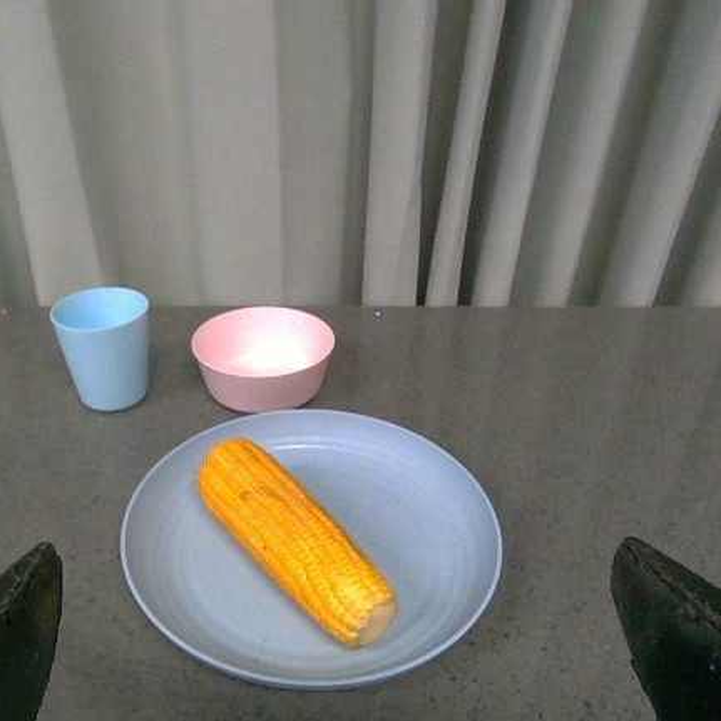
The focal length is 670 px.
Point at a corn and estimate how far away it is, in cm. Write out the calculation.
Pixel: (293, 539)
Endpoints: (264, 571), (328, 513)
Apparent size = sqrt((328 - 264)^2 + (571 - 513)^2) = 86 px
Physical size ≈ 4.9 cm
Depth = focal length * physical size / apparent size = 670 * 4.9 / 86 = 38.2 cm
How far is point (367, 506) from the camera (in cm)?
44.3
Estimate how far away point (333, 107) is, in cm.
62.0
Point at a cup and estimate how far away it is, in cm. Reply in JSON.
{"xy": [101, 347], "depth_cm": 50.4}
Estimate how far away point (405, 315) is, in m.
0.700
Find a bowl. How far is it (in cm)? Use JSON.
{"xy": [261, 357], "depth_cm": 60.2}
